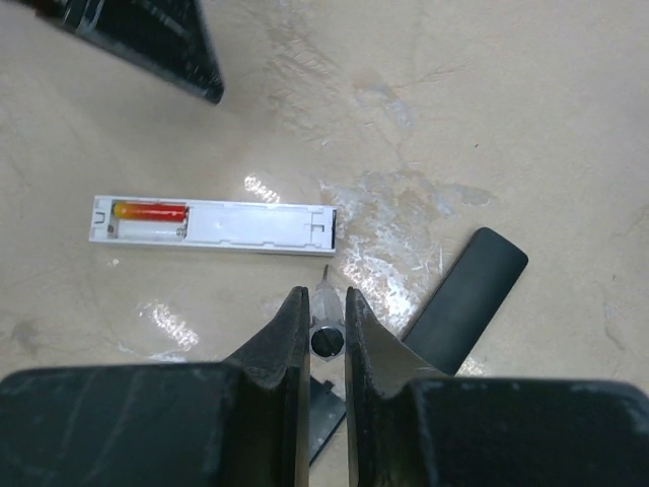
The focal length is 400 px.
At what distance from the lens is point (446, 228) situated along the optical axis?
0.877ft

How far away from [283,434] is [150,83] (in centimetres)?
28.9

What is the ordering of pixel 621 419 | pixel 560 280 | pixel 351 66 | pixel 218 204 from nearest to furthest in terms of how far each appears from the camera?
pixel 621 419
pixel 218 204
pixel 560 280
pixel 351 66

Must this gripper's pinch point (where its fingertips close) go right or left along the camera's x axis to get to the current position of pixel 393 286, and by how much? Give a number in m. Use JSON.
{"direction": "right", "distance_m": 0.041}

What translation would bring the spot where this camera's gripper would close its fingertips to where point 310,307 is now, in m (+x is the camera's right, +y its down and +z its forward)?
(-0.006, 0.001, -0.019)

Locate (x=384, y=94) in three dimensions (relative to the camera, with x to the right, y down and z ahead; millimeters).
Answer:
(37, -110, 282)

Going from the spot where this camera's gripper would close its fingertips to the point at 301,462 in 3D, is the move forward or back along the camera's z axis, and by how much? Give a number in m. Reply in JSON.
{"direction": "back", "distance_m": 0.058}

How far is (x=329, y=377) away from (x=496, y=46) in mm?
264

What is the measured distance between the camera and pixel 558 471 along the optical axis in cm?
2.9

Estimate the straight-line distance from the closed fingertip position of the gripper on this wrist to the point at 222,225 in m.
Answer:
0.117

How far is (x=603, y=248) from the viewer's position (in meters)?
0.268

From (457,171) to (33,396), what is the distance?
27.4 cm

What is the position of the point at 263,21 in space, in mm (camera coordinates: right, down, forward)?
(-51, -167, 289)

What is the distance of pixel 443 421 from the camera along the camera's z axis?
0.104 feet

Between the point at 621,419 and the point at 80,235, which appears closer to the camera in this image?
the point at 621,419

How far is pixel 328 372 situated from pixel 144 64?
0.648 feet

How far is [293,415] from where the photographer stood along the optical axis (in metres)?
0.075

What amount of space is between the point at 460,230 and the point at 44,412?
0.856 ft

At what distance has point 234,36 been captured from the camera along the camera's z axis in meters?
0.287

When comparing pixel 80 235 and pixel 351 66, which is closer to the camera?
pixel 80 235

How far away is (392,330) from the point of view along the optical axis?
0.839ft

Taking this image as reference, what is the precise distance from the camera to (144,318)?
253 mm

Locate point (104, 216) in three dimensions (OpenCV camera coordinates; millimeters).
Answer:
(-141, -21, 246)

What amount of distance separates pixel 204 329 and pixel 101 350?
2.58 inches

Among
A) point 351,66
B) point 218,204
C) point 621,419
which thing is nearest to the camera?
point 621,419

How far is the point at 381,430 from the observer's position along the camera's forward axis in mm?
53

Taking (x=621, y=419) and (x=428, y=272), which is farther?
(x=428, y=272)
